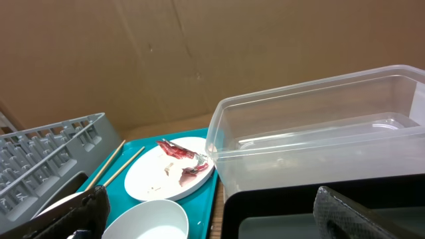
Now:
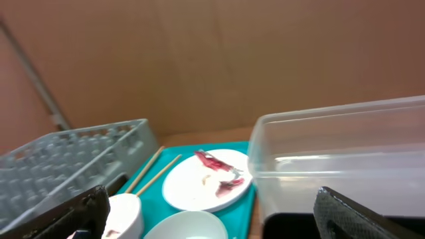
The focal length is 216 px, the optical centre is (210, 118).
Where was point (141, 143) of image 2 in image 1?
[99, 138]
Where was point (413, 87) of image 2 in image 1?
[358, 67]
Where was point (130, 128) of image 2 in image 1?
[87, 123]
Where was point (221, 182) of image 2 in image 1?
[184, 170]
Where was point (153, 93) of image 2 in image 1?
[110, 84]
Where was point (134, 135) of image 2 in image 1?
[92, 130]
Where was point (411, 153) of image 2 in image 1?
[357, 125]
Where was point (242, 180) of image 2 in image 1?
[205, 165]
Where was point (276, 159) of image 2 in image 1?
[239, 142]
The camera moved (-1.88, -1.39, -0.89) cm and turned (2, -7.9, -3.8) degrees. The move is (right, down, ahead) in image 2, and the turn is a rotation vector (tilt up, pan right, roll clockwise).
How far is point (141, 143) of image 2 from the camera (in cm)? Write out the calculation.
In image 1: (99, 138)
Lens distortion: small
Corrected for the turn = (99, 138) rotated by (-2, 7.9, 3.8) degrees = (133, 138)
Parallax in x = 133 - 141 = -8 px, too small to triangulate
Depth ≈ 59.3 cm
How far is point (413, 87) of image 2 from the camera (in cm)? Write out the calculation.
In image 1: (358, 67)
Lens distortion: small
Corrected for the turn = (358, 67) rotated by (-2, 7.9, 3.8) degrees = (409, 81)
Parallax in y = 81 - 87 = -6 px, too small to triangulate
Depth ≈ 48.4 cm
